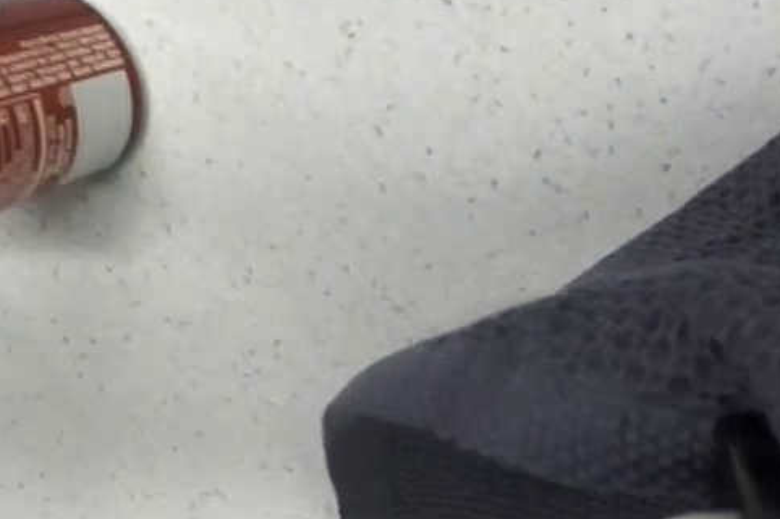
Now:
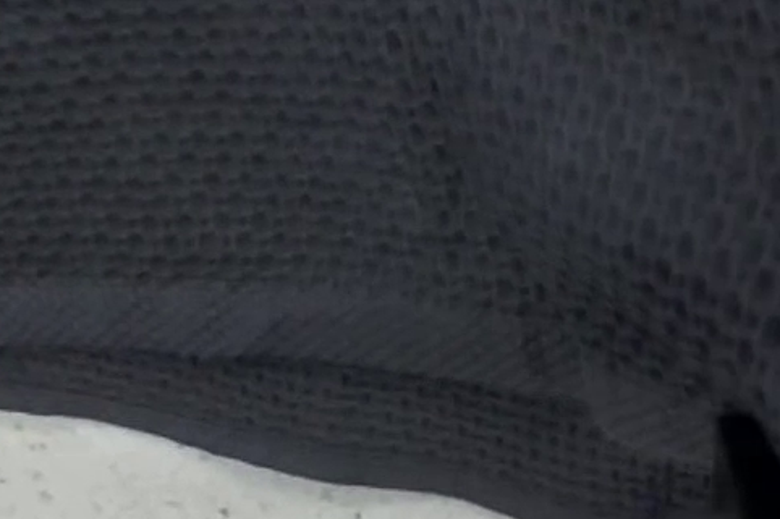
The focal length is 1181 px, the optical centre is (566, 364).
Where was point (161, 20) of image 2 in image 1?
out of view
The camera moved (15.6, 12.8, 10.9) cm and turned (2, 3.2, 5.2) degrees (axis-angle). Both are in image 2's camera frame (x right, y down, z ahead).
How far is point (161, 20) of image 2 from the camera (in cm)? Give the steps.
Match in image 1: out of view, so can't triangulate
Estimated depth ≈ 19.9 cm
